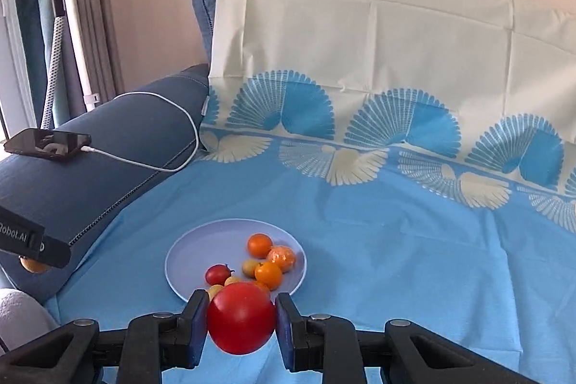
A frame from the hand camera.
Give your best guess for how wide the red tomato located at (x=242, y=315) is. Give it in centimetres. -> Somewhere near 2.6 centimetres.
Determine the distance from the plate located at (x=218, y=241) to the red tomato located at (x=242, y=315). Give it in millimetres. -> ~445 millimetres
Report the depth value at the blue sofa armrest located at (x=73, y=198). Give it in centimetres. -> Its depth is about 52.3 centimetres.
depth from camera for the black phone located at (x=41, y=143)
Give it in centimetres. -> It's roughly 53.2 centimetres from the lens.
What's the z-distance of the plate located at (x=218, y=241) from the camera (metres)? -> I'd say 0.564 metres.
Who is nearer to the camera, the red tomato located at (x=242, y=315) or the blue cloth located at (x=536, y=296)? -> Looks like the red tomato.
